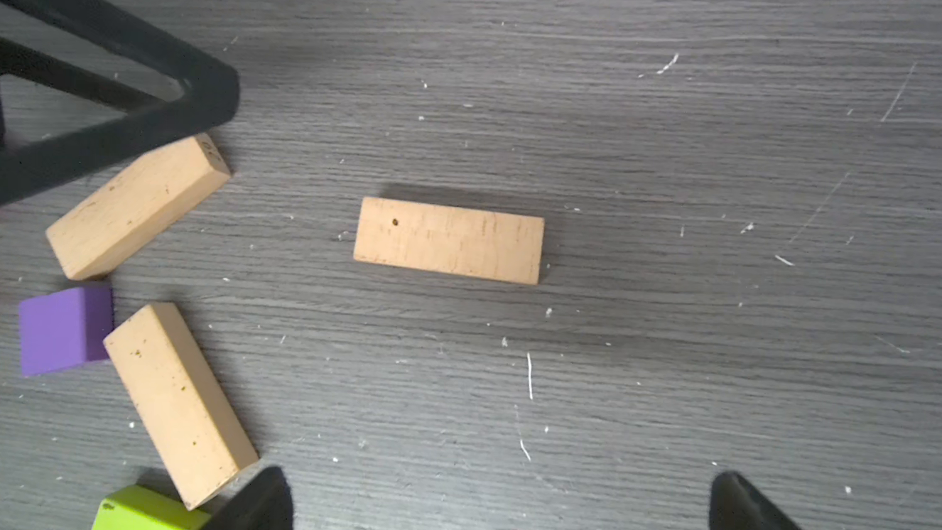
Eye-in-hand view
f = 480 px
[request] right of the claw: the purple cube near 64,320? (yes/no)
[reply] no
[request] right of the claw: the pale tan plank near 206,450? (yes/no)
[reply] no
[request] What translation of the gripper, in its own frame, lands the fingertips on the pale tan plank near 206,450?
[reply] left 0.114 m; down 0.071 m; forward 0.068 m
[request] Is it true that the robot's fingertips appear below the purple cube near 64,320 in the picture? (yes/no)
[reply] yes
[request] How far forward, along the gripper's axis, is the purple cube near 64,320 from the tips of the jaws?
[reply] 0.100 m
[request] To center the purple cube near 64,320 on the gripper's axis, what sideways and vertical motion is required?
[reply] left 0.180 m; down 0.036 m
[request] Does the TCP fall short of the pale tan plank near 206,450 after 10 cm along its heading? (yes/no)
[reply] no
